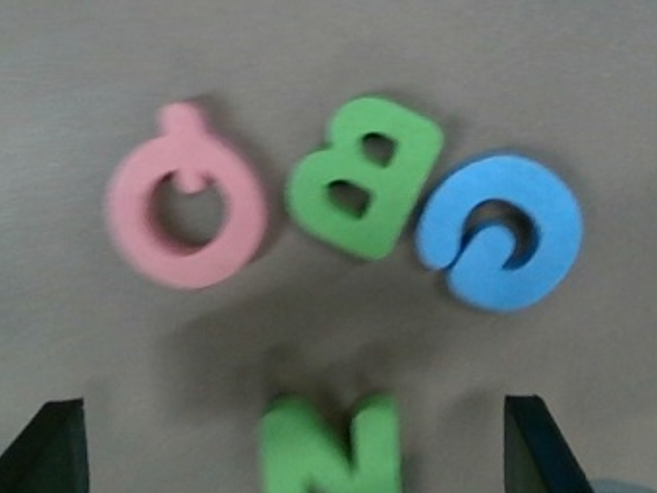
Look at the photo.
the blue blob at 497,279 how wide
(A) 5.9 cm
(B) 3.1 cm
=> B
How far is the blue blob at 497,279 from me, looking through this camera?
(A) 31.7 cm
(B) 7.3 cm
(C) 3.5 cm
(D) 15.2 cm
=> D
